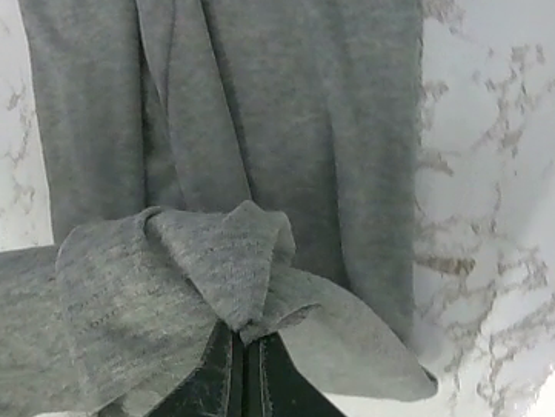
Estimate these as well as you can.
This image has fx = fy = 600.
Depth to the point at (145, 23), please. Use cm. Approx. 28.4 cm.
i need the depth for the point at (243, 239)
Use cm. Approx. 13.8 cm.
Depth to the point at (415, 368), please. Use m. Approx. 0.238 m.
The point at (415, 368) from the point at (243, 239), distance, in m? Approx. 0.131 m.
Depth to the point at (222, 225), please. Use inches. Approx. 5.6 in.
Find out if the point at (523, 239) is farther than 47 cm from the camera Nope.
